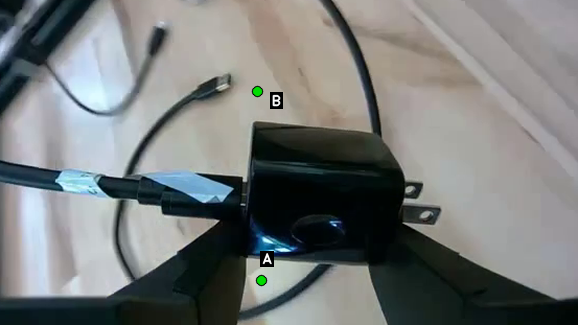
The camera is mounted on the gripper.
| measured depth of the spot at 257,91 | 26.8 centimetres |
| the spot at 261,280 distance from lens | 22.6 centimetres |
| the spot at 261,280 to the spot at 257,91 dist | 14.2 centimetres |
